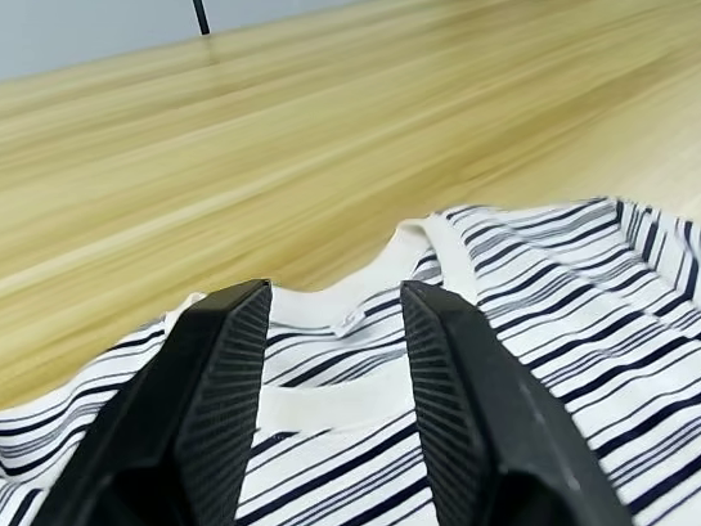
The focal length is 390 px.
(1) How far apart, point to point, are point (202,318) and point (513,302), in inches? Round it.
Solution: The distance is about 6 inches.
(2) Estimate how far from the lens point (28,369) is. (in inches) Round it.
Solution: Close to 7 inches.
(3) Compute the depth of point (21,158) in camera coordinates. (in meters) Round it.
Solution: The depth is 0.35 meters.
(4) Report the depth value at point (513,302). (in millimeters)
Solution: That's 184 millimeters.
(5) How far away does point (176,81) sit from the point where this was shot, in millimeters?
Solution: 496 millimeters or so.
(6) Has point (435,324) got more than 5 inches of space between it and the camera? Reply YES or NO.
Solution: NO
